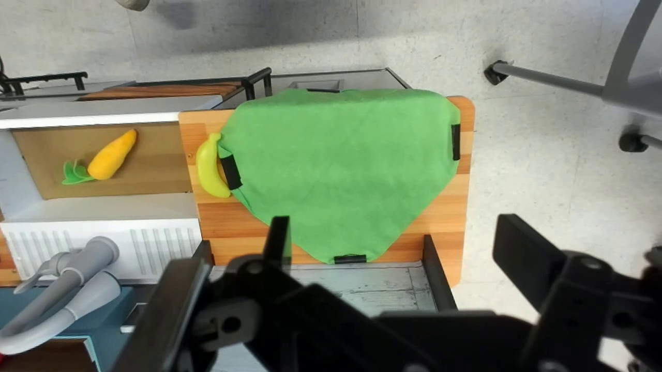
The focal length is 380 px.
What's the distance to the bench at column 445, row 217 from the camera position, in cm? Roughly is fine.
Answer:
Around 59 cm.
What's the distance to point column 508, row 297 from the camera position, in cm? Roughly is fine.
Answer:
Around 144 cm.
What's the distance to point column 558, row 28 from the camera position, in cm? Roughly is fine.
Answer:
Around 103 cm.
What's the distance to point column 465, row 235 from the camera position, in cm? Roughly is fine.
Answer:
Around 133 cm.
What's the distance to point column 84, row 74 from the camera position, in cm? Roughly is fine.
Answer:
Around 94 cm.
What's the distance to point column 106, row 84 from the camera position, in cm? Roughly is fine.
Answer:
Around 101 cm.
